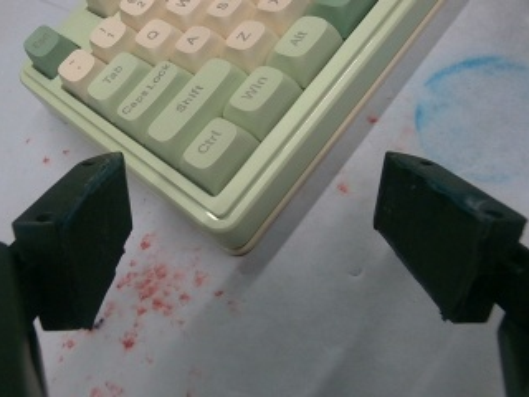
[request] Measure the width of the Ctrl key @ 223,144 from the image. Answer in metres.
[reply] The width of the Ctrl key @ 223,144 is 0.021 metres.
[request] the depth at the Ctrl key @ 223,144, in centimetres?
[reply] The camera sees the Ctrl key @ 223,144 at a depth of 11.0 centimetres.
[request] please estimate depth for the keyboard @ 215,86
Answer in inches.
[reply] Along the camera's viewing axis, the keyboard @ 215,86 is 4.7 inches out.
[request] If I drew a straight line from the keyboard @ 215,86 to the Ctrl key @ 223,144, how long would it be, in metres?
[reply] A string stretched from the keyboard @ 215,86 to the Ctrl key @ 223,144 would measure 0.024 metres.
